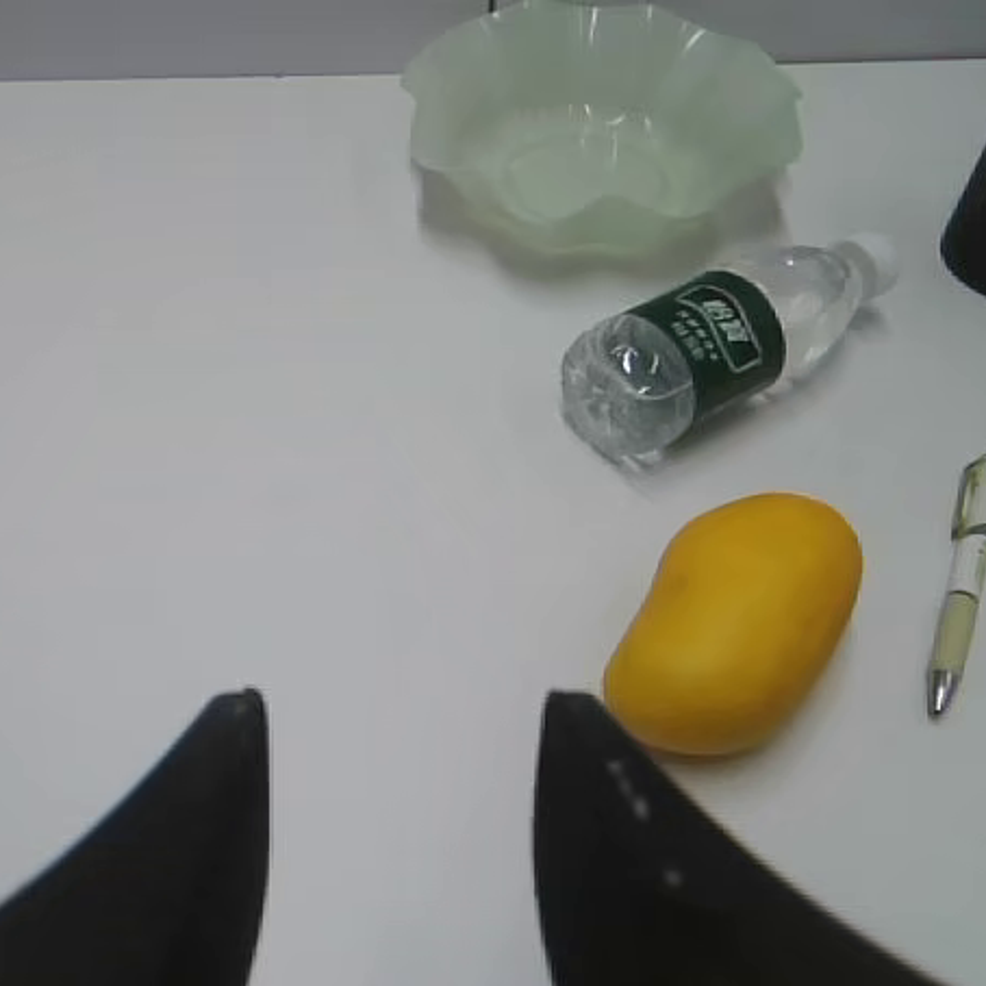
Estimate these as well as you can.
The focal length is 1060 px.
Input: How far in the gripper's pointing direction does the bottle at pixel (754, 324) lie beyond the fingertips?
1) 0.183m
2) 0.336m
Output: 2) 0.336m
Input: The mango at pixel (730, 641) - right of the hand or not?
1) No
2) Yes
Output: 2) Yes
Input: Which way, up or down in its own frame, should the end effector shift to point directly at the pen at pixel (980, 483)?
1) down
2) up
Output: 1) down
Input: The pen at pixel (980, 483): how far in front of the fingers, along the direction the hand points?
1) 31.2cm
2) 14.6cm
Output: 1) 31.2cm
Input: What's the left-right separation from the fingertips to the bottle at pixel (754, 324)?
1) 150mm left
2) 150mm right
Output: 2) 150mm right
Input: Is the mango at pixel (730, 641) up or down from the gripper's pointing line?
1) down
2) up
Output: 1) down
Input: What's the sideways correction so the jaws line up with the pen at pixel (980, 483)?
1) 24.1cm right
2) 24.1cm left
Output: 1) 24.1cm right
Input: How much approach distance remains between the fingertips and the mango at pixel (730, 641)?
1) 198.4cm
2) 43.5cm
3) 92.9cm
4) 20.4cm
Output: 4) 20.4cm
